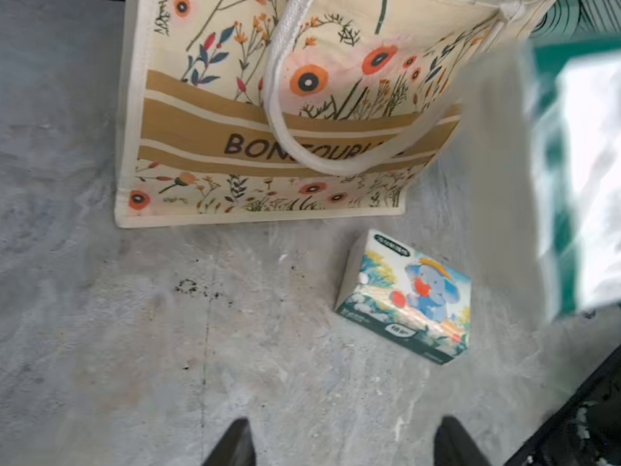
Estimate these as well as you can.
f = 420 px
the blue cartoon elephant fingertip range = 383 millimetres.
